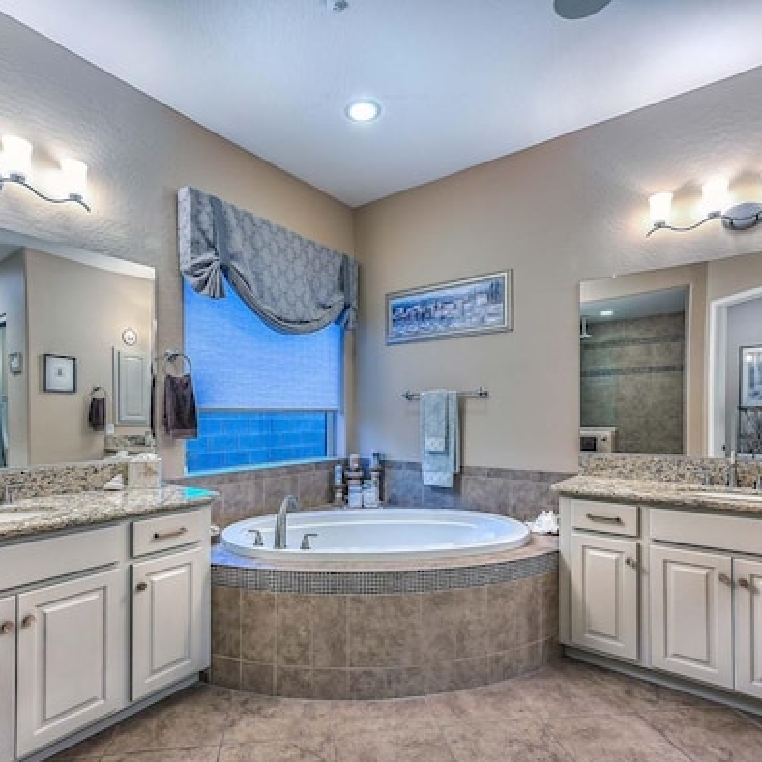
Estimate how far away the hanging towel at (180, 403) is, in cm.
256.4
